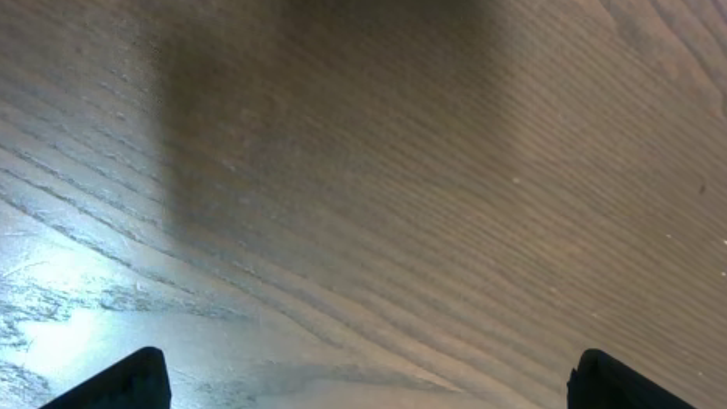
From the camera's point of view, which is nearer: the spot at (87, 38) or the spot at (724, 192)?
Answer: spot at (87, 38)
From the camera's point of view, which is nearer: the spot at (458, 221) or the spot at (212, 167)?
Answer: spot at (212, 167)
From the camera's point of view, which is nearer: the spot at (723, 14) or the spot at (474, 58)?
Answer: spot at (474, 58)
